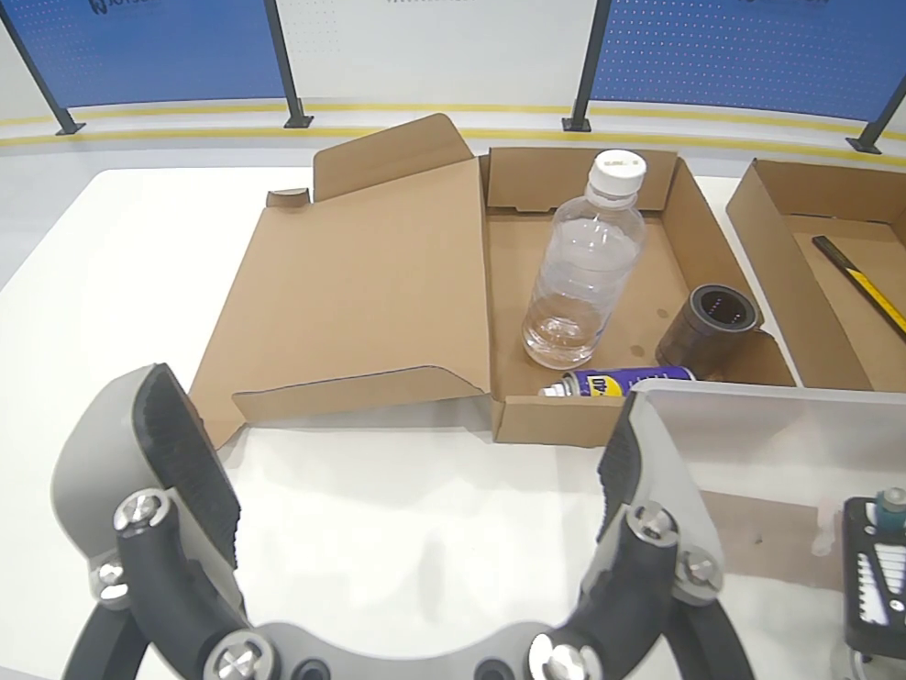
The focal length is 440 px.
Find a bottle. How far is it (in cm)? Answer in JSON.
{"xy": [600, 231], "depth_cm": 27.9}
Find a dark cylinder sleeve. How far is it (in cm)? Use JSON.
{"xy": [714, 316], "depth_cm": 35.2}
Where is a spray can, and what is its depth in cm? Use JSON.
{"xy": [613, 383], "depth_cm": 33.0}
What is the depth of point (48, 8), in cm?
204.3
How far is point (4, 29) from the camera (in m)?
2.135
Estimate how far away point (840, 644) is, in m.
0.258
